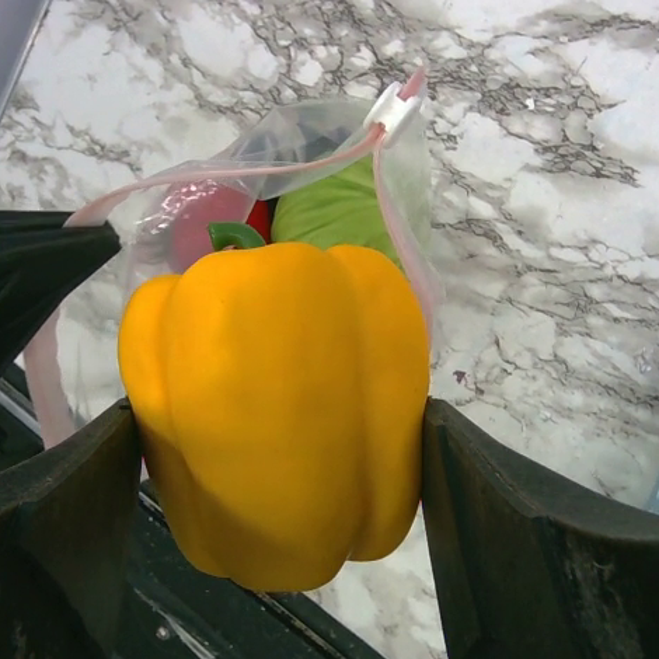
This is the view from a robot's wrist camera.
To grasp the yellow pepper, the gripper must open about seven centimetres.
